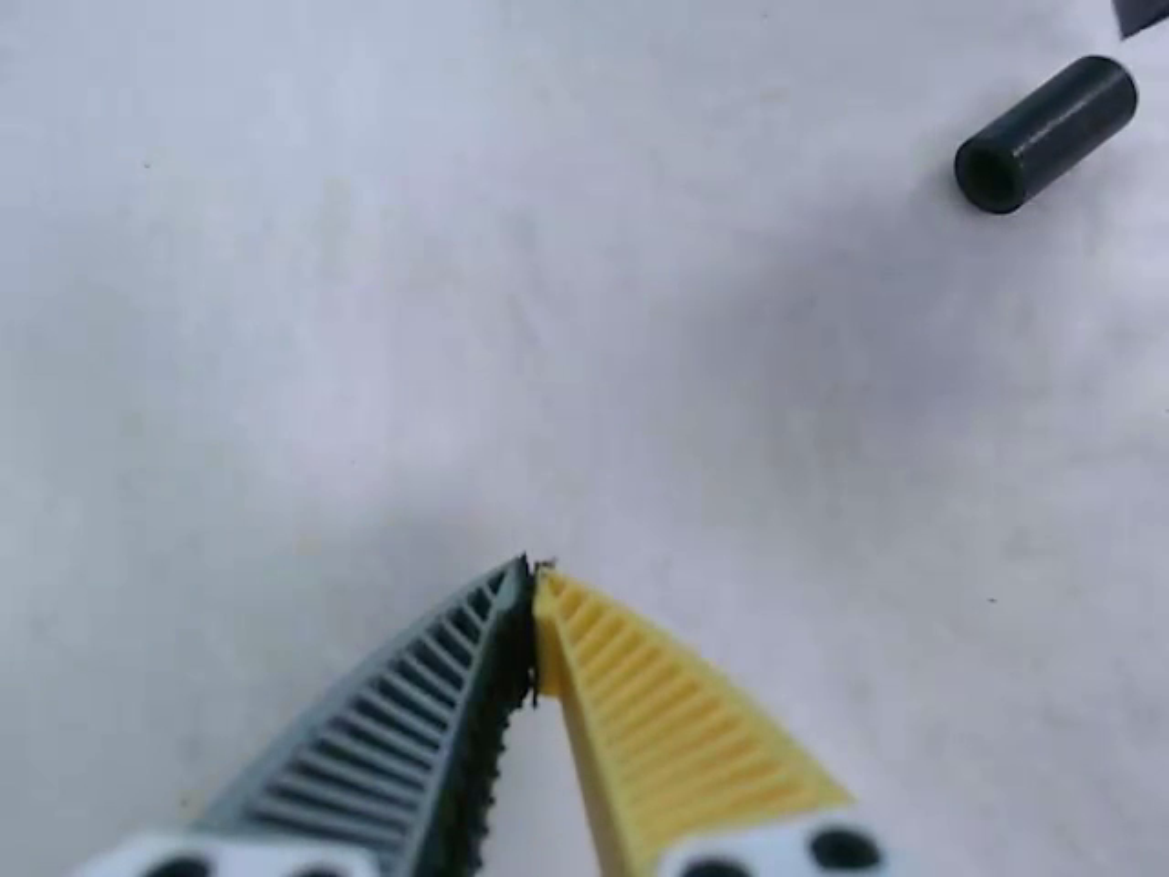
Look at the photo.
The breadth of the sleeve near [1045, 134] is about 1.7 cm.
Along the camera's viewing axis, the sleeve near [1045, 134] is 16.9 cm out.
